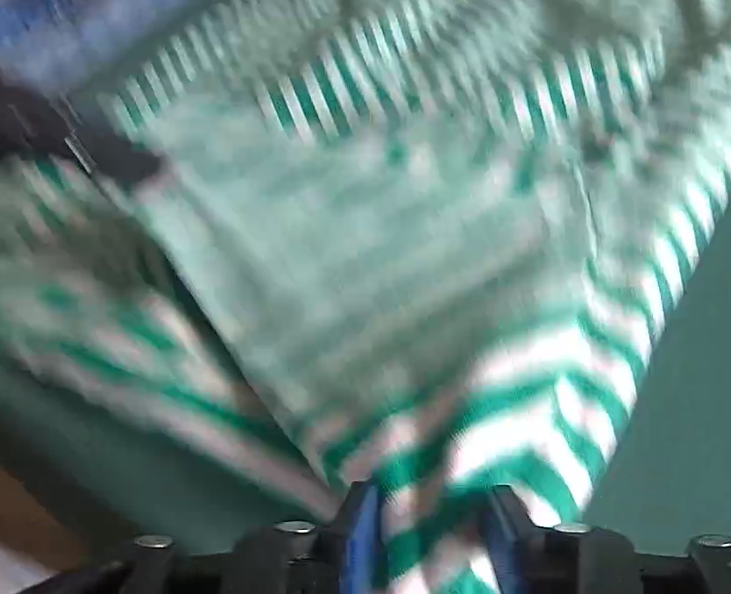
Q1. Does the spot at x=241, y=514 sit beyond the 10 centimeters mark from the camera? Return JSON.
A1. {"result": true}

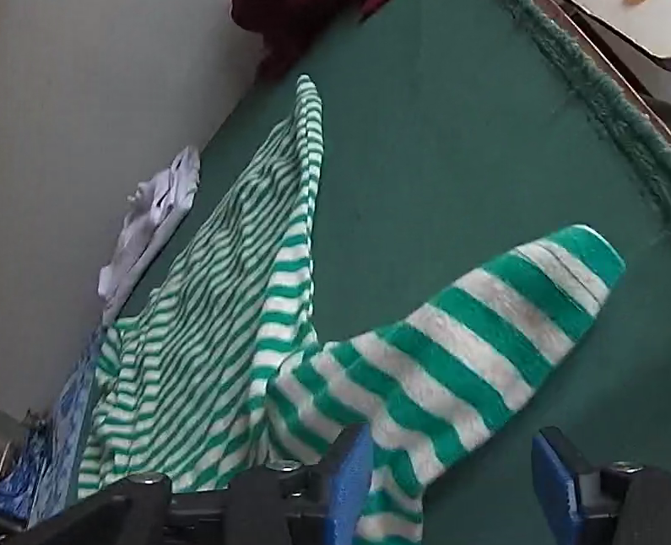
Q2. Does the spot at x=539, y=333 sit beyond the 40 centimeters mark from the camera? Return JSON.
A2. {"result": false}

